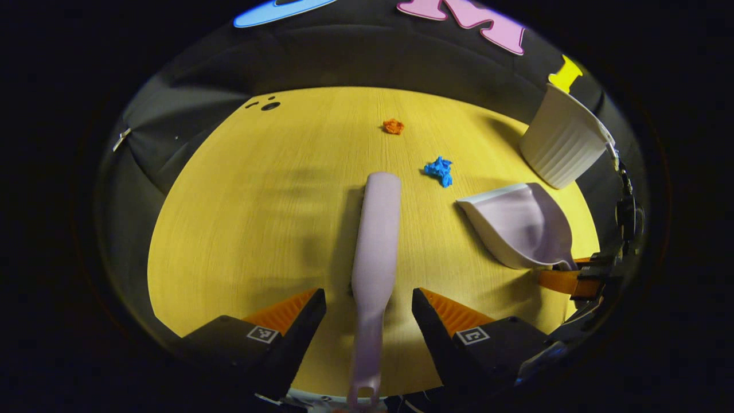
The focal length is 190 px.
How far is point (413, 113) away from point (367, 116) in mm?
102

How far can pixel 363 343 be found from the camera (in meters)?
0.09

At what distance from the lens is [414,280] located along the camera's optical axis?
161 mm

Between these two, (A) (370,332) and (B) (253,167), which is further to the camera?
(B) (253,167)

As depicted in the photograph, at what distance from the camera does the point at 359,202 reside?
20.2cm

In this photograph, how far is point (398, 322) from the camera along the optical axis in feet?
0.45

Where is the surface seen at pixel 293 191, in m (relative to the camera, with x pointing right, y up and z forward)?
(-0.087, 0.025, 0.204)

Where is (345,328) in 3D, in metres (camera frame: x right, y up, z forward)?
(-0.019, -0.120, 0.131)

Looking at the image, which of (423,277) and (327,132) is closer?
(423,277)

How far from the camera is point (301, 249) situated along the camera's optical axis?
0.555 feet

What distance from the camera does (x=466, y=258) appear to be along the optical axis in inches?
6.81

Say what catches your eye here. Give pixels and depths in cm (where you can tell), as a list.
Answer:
- blue crumpled scrap (440, 170): 21.7 cm
- yellow desk (247, 218): 18.1 cm
- broom (376, 241)
- orange scrap (394, 127): 27.7 cm

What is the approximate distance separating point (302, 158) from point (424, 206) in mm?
176

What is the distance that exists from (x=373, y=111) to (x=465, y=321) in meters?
0.38

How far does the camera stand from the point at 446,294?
153 mm

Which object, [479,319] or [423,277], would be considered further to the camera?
[423,277]

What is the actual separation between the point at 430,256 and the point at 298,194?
0.17 m

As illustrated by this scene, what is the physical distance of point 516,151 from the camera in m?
0.30
